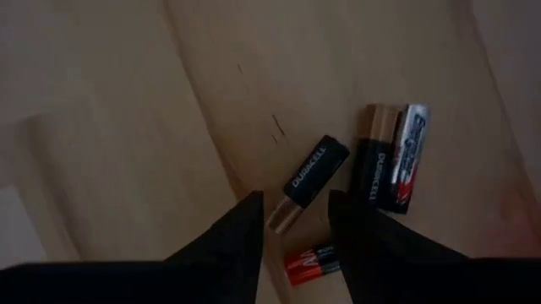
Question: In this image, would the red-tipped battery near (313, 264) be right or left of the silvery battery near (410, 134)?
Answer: left

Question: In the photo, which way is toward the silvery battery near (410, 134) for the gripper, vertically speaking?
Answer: up

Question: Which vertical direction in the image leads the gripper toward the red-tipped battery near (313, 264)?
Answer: down

